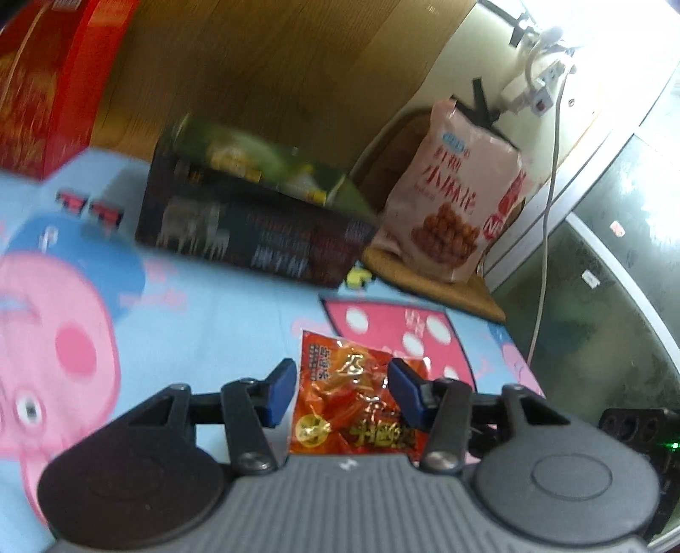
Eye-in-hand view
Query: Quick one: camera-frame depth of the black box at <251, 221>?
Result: About 0.233 m.
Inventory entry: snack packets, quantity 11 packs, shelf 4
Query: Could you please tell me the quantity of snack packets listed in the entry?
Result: 11 packs
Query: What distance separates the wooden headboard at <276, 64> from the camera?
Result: I'd estimate 0.286 m.
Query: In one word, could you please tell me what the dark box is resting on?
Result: Tablecloth
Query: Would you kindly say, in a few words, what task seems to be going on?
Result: Gripping a small red packet
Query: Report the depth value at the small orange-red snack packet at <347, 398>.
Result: The camera is 0.145 m from the small orange-red snack packet at <347, 398>.
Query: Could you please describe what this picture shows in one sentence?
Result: A black gripper holds a shiny red packet over a table with a cartoon-print cover, with a dark box and a pink bag farther back.
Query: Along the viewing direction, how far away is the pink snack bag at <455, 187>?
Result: About 0.400 m from the camera.
